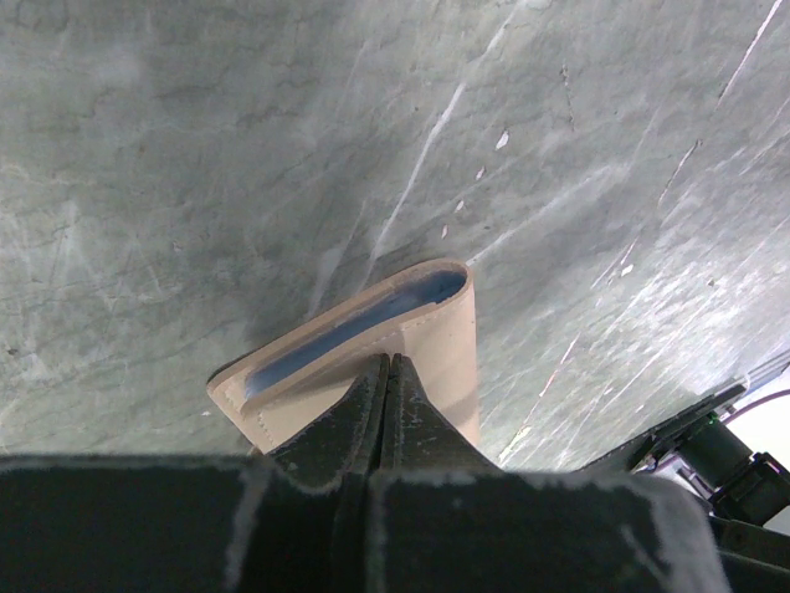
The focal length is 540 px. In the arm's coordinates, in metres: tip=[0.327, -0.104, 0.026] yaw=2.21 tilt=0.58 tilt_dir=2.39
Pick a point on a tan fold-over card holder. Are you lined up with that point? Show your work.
Tan fold-over card holder: pixel (409, 316)
Where the gripper would land: (357, 319)
Offset right in the image ≈ 0.007 m
Offset up in the image ≈ 0.013 m
Image right, in the arm's axes = (cos(yaw), sin(yaw)) = (cos(2.21), sin(2.21)) = (-0.597, 0.803)
Image up, in the arm's axes = (-sin(yaw), cos(yaw)) = (-0.803, -0.597)
Move = offset right · image right + offset up · image up = 0.007 · (-0.597, 0.803) + 0.013 · (-0.803, -0.597) = (-0.015, -0.002) m
New position = tip + move = (0.327, -0.104) + (-0.015, -0.002) = (0.312, -0.106) m
Length of the move = √((-0.015)² + (-0.002)²) = 0.015 m
Lined up (within 0.02 m)? 0.015 < 0.02, so yes
